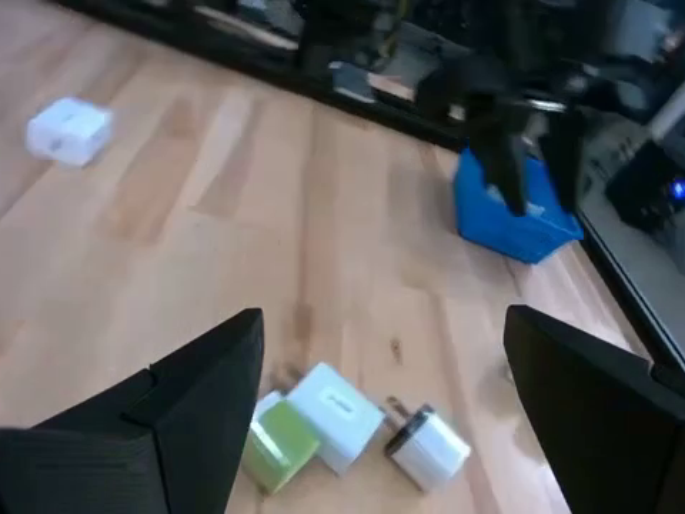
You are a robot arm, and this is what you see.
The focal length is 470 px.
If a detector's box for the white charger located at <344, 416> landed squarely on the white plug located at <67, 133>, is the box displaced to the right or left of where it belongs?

Left

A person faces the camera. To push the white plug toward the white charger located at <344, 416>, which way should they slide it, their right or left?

Left

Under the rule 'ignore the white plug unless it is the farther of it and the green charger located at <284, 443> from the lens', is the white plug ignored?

No

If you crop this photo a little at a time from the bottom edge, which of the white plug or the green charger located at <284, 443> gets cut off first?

The green charger

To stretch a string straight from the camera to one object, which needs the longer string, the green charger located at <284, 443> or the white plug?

The white plug

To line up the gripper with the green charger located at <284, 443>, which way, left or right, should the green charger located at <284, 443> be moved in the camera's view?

Right

